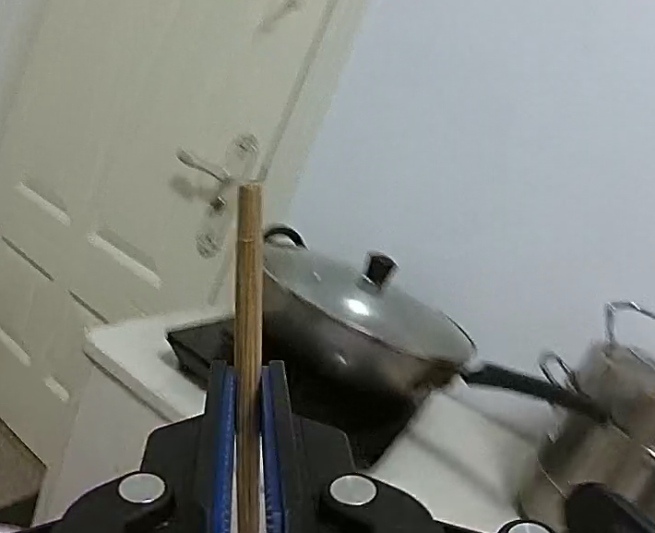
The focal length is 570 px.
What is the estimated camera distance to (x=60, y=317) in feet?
4.259

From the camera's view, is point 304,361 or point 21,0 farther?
point 21,0

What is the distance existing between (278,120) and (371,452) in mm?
675

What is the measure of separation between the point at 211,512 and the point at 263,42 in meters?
1.084

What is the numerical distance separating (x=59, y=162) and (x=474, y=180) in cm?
97.0

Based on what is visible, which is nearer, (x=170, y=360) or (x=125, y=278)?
(x=170, y=360)

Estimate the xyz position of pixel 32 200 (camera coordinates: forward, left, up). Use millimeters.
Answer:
(1313, 748, 164)

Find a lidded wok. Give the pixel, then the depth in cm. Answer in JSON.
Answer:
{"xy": [362, 322], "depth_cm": 63.0}

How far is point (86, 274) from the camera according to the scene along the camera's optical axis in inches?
49.41

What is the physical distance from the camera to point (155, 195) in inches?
45.84

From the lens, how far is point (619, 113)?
32.43 inches

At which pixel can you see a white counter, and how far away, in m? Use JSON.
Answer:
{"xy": [455, 453], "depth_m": 0.754}

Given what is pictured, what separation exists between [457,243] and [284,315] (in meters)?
0.399

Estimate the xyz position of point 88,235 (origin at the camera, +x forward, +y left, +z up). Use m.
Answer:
(1.246, 0.554, 0.071)

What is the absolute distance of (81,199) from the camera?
1250 mm

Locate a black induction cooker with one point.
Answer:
(205, 350)

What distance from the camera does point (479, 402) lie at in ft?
3.096

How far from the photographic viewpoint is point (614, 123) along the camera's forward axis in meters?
0.828

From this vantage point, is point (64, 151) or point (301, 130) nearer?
point (301, 130)

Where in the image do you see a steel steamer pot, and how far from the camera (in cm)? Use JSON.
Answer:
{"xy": [649, 433], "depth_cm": 52.6}

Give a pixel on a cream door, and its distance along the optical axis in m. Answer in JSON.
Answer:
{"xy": [205, 35], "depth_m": 1.100}

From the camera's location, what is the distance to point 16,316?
1365 mm
